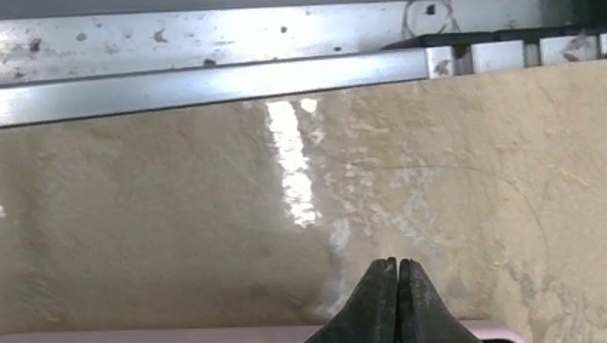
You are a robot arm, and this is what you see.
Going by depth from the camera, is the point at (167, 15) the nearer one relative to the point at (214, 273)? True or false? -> False.
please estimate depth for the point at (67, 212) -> 14.6 centimeters.
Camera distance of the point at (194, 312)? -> 15.6 centimeters.
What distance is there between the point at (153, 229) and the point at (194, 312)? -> 2.3 centimeters.
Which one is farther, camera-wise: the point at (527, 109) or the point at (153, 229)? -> The point at (527, 109).
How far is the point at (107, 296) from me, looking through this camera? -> 14.9 centimeters.
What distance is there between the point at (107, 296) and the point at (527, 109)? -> 13.2 centimeters.
